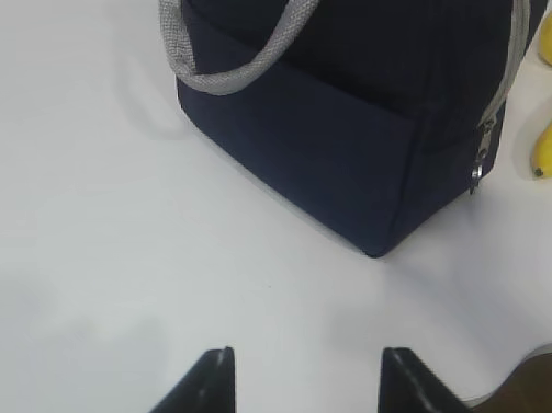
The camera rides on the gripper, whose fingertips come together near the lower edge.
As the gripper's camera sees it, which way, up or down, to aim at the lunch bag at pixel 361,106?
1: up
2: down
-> 1
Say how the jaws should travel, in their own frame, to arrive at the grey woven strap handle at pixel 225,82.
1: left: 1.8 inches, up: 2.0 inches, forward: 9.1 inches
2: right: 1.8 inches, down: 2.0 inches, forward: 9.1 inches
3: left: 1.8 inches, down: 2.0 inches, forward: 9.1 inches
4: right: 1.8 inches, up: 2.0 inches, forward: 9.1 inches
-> 1
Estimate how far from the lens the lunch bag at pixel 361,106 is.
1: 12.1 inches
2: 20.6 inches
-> 1
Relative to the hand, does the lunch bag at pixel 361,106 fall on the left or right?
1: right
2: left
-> 1
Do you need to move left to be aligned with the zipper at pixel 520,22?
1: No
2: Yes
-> 1
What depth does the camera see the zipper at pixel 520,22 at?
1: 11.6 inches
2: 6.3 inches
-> 1
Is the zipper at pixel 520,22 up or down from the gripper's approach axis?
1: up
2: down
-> 1
